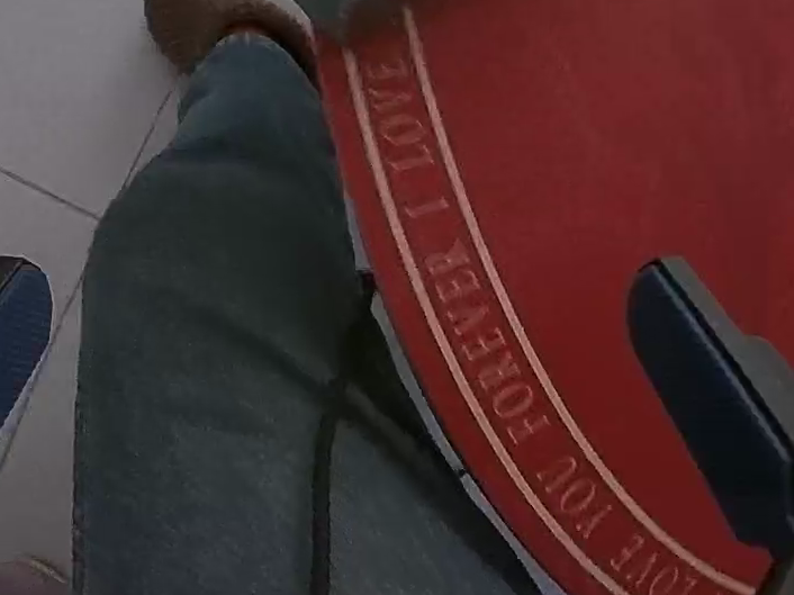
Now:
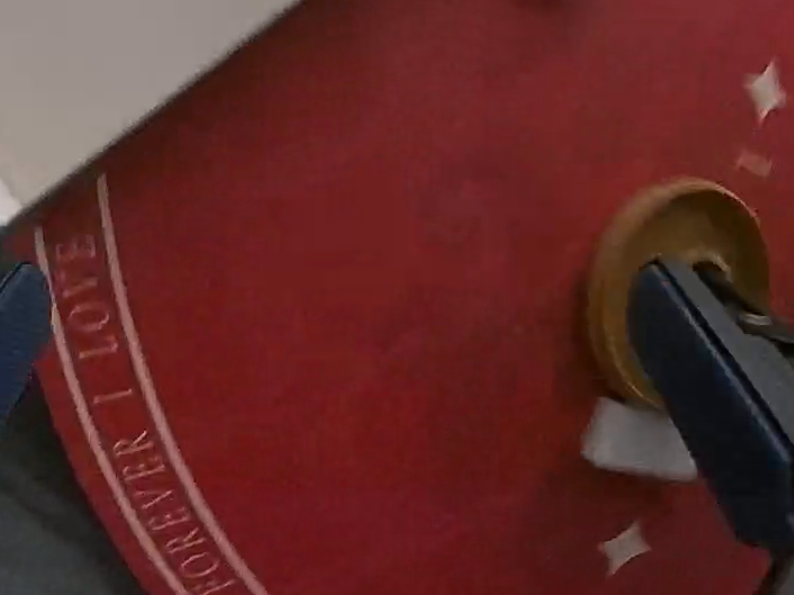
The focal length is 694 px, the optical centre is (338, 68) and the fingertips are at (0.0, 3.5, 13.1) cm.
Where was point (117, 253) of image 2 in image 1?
[426, 70]
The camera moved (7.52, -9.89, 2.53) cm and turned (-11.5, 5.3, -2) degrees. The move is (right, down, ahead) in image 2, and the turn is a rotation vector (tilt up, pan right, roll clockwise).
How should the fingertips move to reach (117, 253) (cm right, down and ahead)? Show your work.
Same point in image 1: (426, 70)
Lens distortion: significant, but it mostly cancels in the depth
Corrected for the turn = (426, 70) rotated by (11.5, -5.3, 2) degrees = (365, -69)
Shift in y = -69 - 253 = -322 px
Pixels from centre = -69 - 68 = -137 px
Depth = (focal length · move down - pixels from centre · move ahead) / shift = (694 · (-9.89) - (-137) · 2.53) / (-322) = (-6863.66 - (-346.61)) / (-322) = -6517.05 / (-322) = 20.2 cm
Right of the camera ≈ -6.8 cm
Down from the camera ≈ 5.7 cm
Offset = (right, down, depth) - fingertips = (-6.8, 5.7, 20.2) - (0.0, 3.5, 13.1) = (-6.8, 2.2, 7.1) cm
Between the fingers? no
